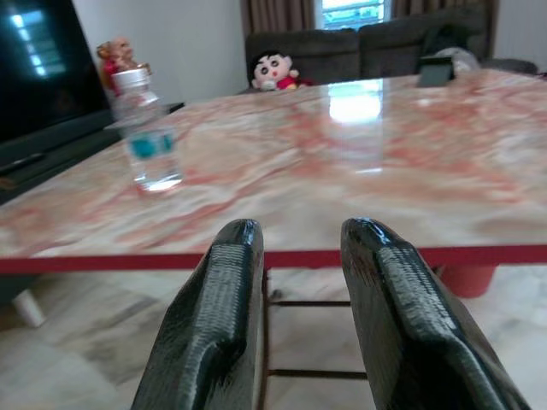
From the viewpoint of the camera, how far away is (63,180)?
53.3cm

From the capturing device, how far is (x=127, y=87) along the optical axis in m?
0.379

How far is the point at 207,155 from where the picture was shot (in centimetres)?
53.1

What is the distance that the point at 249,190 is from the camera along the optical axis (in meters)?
0.390

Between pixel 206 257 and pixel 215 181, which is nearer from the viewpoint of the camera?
pixel 206 257

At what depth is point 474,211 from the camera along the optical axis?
292mm

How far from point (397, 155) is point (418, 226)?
0.560 feet

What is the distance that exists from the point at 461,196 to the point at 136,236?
1.000 feet

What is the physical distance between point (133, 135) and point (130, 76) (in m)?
0.063

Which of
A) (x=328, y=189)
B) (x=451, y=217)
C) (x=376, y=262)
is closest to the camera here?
(x=376, y=262)

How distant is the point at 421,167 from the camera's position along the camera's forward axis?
38.6 cm

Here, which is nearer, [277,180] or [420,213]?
[420,213]

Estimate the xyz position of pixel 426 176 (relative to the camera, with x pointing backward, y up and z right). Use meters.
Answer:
(-0.364, 0.029, 0.158)

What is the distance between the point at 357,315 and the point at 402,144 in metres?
0.414

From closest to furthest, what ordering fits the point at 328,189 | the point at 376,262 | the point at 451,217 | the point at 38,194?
the point at 376,262
the point at 451,217
the point at 328,189
the point at 38,194

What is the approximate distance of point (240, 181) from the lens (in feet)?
1.371

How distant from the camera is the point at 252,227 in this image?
9.1cm

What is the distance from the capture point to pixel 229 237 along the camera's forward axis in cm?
8.0

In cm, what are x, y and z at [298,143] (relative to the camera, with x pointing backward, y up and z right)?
(-52.1, 9.0, 3.5)

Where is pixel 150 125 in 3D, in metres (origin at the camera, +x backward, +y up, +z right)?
(-0.397, 0.089, -0.142)

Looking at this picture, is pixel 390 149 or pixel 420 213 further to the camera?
pixel 390 149

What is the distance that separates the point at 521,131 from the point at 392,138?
0.520 feet

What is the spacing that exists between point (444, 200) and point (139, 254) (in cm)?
27.4
